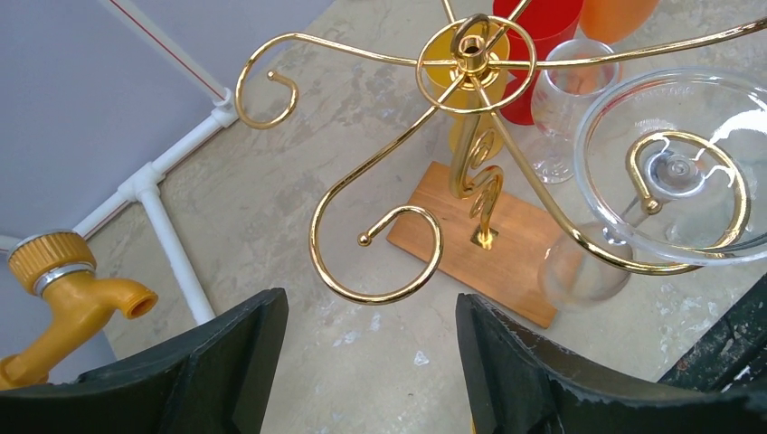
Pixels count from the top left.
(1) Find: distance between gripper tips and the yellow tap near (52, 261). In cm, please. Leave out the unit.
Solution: 20.9
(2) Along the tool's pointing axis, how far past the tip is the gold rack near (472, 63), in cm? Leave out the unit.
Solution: 9.4
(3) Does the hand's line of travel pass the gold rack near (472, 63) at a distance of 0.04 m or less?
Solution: nope
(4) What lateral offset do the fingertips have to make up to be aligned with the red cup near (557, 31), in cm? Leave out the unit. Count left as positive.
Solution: -17.3
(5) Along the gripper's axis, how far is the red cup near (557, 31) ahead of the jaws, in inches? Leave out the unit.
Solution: 12.1
